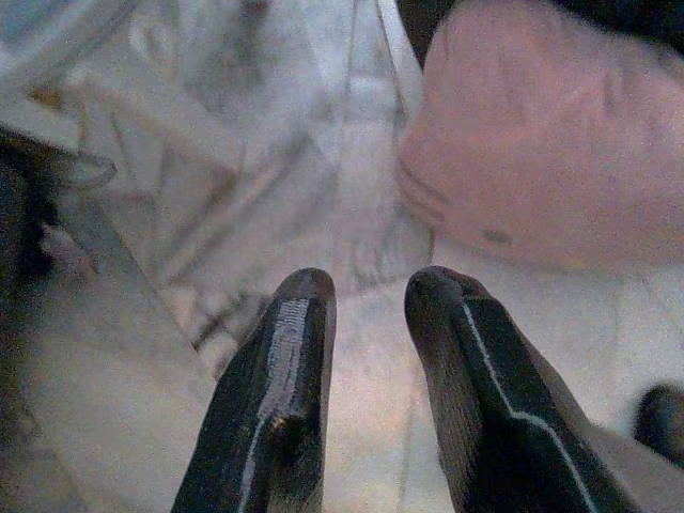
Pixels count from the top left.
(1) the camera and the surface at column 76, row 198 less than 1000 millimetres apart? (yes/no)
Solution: Yes
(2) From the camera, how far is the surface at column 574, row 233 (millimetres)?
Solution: 448 millimetres
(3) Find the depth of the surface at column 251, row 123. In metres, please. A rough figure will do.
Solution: 0.71 metres
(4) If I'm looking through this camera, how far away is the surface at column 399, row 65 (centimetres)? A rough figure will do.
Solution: 60 centimetres
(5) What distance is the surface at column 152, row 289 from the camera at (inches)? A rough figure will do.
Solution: 28 inches
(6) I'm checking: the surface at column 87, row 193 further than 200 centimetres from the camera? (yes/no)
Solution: No
